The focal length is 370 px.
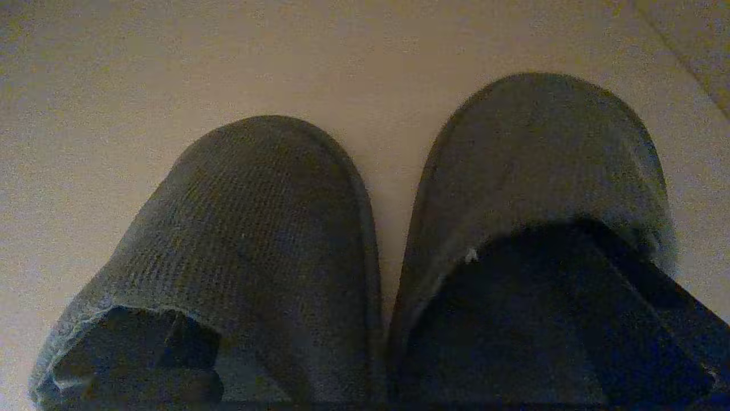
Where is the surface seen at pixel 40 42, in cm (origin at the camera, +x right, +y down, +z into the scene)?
(-25.7, -12.9, 28.5)

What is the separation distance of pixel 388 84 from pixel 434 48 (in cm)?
4.4

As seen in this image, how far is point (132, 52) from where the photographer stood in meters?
0.27

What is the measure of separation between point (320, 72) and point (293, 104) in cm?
3.0

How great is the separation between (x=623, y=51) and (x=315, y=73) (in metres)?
0.20

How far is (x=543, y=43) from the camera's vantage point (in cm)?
23.7

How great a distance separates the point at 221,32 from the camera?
0.27m

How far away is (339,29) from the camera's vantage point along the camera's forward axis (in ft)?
0.85

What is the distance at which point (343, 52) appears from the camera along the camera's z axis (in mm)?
251

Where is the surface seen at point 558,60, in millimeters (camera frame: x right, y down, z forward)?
(121, -93, 231)

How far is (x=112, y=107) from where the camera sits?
252mm

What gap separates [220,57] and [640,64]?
276 mm

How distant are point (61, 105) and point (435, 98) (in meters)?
0.26

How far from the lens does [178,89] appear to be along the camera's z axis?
0.25m

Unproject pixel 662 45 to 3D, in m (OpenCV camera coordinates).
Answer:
(0.185, -0.102, 0.228)

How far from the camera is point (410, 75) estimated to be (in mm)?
236

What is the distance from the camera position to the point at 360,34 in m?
0.26

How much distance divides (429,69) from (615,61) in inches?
4.54
